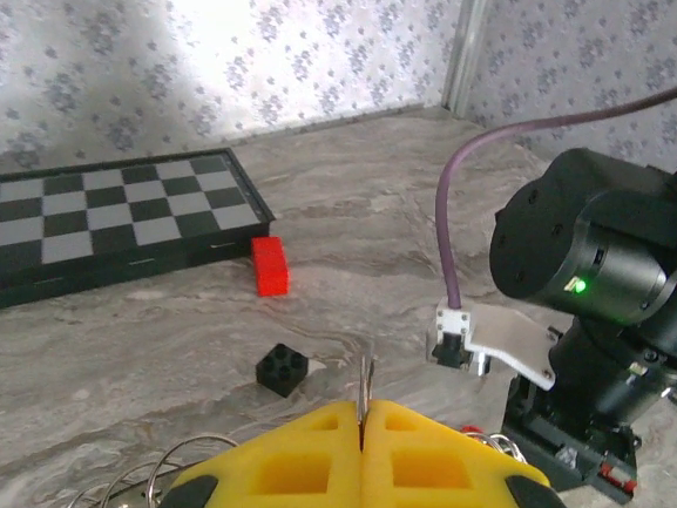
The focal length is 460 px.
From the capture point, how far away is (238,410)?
0.36m

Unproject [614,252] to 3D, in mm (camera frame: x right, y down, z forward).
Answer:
(113, 0, 183)

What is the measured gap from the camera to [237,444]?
33.6 cm

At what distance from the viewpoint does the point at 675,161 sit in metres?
0.69

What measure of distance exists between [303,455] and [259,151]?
2.210 ft

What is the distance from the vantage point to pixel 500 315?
28.7cm

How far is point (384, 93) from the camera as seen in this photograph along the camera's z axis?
88.4 cm

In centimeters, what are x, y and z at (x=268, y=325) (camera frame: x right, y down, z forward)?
(-6.5, 6.6, 42.9)

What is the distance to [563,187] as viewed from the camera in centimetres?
19.2

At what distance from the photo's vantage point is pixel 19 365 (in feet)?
1.23

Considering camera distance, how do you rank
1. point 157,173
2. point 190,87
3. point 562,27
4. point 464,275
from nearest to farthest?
point 464,275 → point 157,173 → point 190,87 → point 562,27

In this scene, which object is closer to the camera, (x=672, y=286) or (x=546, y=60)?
(x=672, y=286)

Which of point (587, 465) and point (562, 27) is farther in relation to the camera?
point (562, 27)

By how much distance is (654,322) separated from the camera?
21.1 cm

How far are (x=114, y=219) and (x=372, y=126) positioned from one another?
494 mm

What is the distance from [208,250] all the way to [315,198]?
0.597 ft

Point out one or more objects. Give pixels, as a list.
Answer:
- keyring [365,383]

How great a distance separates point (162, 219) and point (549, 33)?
0.73 m
